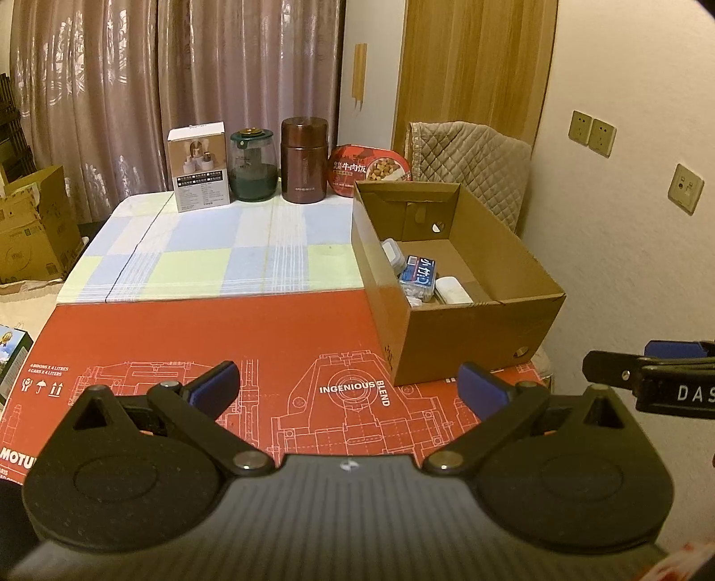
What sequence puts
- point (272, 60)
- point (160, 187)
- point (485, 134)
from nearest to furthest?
point (485, 134)
point (272, 60)
point (160, 187)

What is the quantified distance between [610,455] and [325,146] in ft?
2.533

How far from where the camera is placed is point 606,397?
0.072m

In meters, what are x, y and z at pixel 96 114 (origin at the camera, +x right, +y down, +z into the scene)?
(-1.294, -0.866, 1.170)

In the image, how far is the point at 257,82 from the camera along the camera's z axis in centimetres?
132.9

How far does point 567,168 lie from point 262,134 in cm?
86.2

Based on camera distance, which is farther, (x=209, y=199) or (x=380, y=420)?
(x=209, y=199)

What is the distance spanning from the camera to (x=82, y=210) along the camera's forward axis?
57.07 inches

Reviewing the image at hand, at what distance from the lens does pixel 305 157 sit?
0.713 m

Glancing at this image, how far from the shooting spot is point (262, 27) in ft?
3.823

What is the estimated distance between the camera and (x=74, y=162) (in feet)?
4.147

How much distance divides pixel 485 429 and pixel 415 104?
0.891 m

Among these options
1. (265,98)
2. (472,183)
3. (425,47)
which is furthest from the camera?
(265,98)

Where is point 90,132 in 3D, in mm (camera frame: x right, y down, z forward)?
(-1345, -786, 1212)

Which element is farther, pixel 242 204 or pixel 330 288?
pixel 242 204

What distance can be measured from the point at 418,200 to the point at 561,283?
2.058 ft

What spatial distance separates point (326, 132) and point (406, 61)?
0.970 feet

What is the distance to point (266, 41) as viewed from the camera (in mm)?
1211

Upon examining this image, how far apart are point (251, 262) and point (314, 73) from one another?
1271 mm

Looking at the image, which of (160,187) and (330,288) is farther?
(160,187)

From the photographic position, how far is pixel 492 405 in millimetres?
103

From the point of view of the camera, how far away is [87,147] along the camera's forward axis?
49.28 inches

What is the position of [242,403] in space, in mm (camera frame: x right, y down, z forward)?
(-127, 141, 364)
